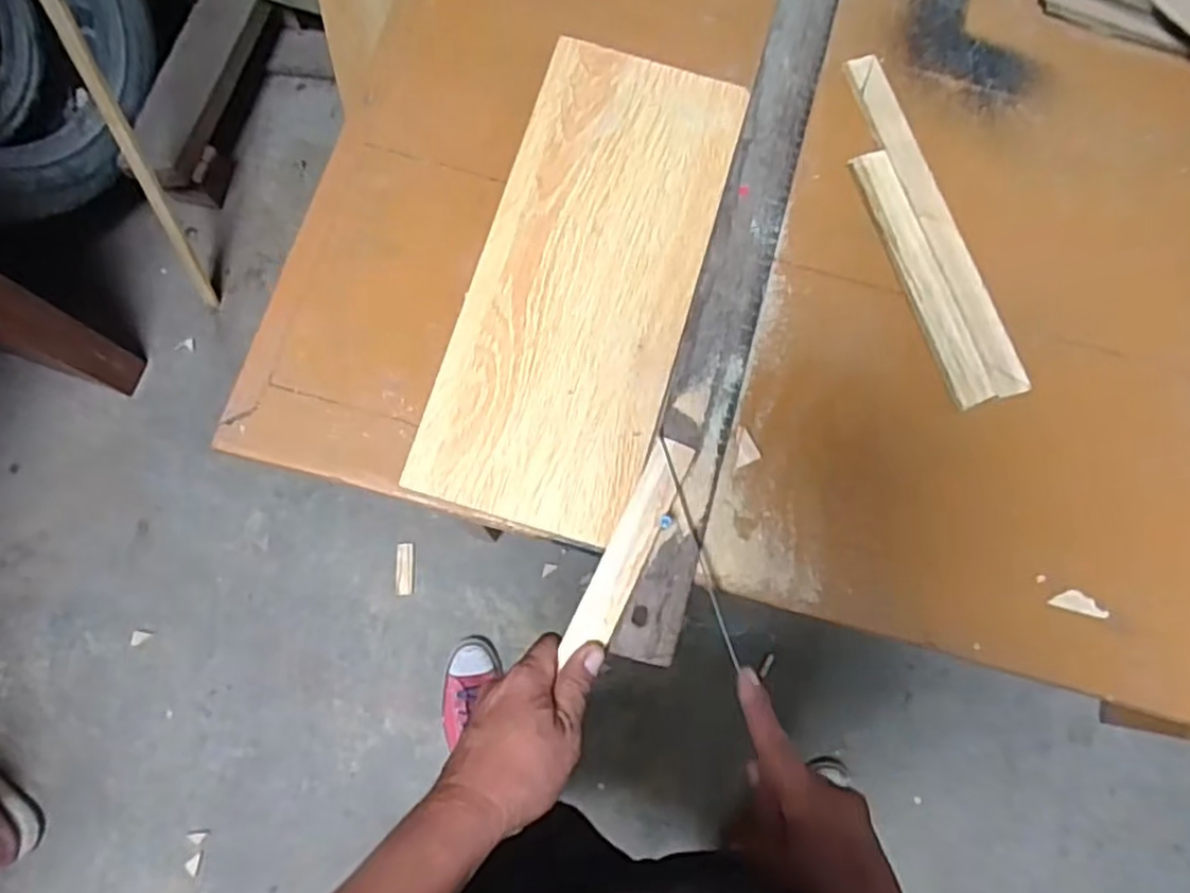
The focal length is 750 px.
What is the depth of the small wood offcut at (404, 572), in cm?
129.0
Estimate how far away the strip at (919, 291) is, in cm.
56.5
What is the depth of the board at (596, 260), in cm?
55.4
